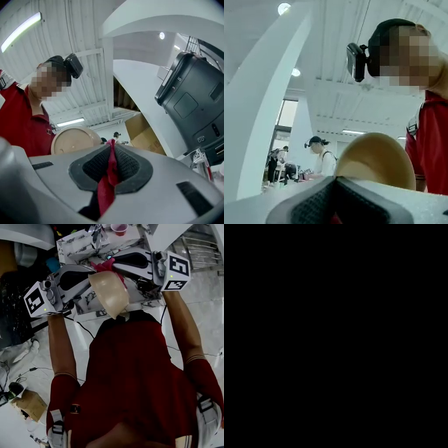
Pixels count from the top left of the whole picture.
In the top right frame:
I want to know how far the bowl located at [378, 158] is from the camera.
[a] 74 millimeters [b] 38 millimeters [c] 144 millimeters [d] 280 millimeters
[c] 144 millimeters
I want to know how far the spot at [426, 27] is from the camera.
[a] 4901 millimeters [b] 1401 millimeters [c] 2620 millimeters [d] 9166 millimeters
[b] 1401 millimeters
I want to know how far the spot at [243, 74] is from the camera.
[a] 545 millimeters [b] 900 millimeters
[a] 545 millimeters
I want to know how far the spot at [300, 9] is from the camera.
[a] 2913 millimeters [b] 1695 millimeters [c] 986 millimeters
[c] 986 millimeters
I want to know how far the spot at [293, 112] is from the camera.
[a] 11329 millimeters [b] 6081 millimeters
[b] 6081 millimeters
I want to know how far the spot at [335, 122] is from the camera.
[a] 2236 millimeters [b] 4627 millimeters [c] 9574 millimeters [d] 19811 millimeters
[b] 4627 millimeters
